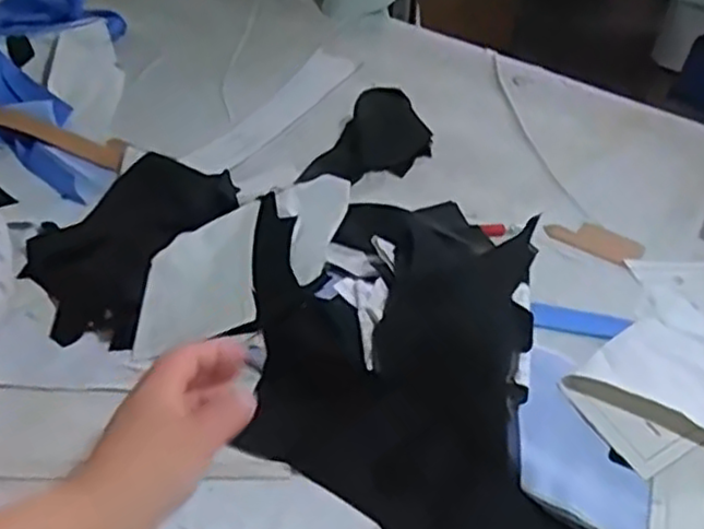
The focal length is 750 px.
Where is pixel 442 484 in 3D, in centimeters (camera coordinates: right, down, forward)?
(5.7, 13.9, 47.2)

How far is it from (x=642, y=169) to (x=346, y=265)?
0.36 m

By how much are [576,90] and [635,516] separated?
0.56 metres

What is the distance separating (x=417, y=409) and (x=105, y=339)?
239 millimetres

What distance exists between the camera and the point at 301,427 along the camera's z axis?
49.3 centimetres

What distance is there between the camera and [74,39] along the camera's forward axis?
808 millimetres

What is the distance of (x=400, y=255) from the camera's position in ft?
1.94

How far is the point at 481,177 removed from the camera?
743 mm

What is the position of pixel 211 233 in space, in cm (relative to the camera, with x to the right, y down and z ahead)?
(-11.1, -2.5, 59.7)

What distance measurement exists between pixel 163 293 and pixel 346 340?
0.487 ft

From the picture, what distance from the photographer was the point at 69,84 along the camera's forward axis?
31.33 inches

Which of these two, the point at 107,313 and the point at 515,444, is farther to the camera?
the point at 107,313

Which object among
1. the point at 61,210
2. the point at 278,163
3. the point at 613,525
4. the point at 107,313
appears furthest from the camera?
the point at 278,163

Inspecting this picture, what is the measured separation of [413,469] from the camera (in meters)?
0.48

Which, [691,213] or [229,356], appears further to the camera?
[691,213]

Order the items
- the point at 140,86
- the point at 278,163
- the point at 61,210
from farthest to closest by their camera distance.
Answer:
the point at 140,86 → the point at 278,163 → the point at 61,210

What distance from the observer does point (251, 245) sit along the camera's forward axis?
1.920 ft

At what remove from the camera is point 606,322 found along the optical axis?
23.91 inches

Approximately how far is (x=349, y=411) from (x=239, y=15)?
673 mm

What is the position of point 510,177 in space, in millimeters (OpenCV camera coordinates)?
(158, -86, 745)

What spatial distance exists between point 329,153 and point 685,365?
386 millimetres

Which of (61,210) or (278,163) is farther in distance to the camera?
(278,163)

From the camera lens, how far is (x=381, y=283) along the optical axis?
1.840 feet
